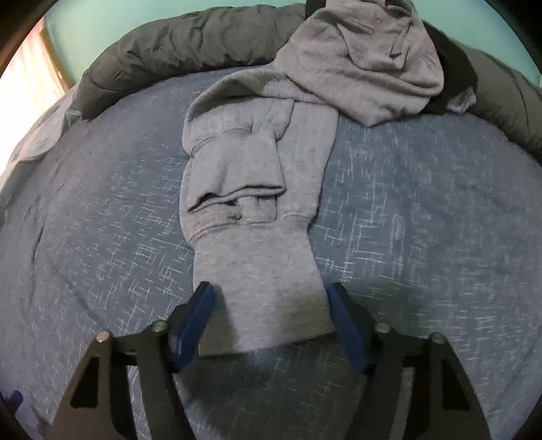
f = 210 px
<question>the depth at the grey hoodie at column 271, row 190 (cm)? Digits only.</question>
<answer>15.6</answer>
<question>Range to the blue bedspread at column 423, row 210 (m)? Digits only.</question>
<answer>0.144</answer>
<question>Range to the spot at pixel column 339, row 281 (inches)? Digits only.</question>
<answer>4.9</answer>
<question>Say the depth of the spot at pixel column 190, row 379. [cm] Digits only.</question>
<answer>10.0</answer>
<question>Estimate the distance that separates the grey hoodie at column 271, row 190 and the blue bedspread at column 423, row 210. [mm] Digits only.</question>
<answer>134</answer>
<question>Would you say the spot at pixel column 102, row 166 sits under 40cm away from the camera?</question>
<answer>Yes.</answer>
